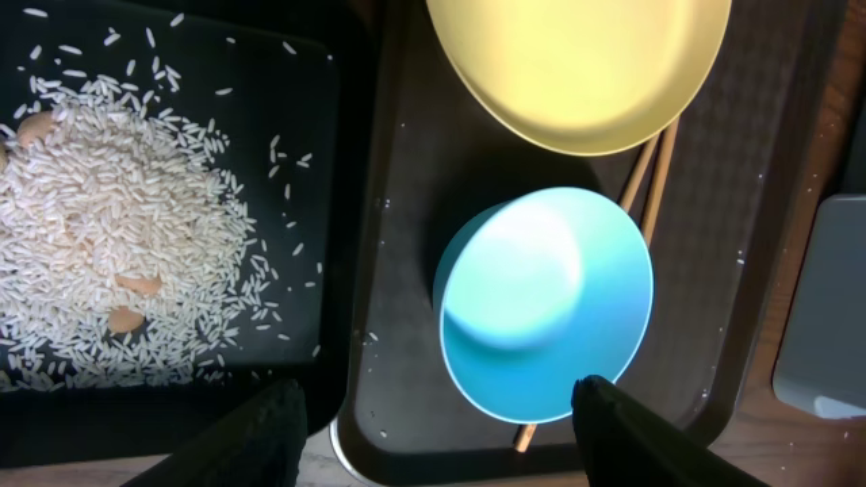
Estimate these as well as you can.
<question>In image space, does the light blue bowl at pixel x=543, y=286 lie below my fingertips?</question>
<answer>No.</answer>
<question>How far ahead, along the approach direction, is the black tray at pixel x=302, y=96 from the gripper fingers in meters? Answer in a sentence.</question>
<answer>Along where the gripper points, the separation between its tips and the black tray at pixel x=302, y=96 is 0.142 metres.</answer>
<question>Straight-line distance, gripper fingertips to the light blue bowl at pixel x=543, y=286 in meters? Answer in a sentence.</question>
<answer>Measured from the fingertips, the light blue bowl is 0.179 metres away.</answer>
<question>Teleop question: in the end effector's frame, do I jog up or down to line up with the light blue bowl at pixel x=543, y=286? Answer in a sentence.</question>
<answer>In the end effector's frame, the vertical direction toward the light blue bowl at pixel x=543, y=286 is down.</answer>
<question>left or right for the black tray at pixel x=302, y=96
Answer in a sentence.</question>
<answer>Relative to my fingers, the black tray at pixel x=302, y=96 is on my left.</answer>
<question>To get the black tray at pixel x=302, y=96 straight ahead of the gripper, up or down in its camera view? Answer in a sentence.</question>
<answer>In the camera picture, the vertical way to aim at the black tray at pixel x=302, y=96 is up.</answer>
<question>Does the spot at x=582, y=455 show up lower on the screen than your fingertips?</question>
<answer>Yes.</answer>
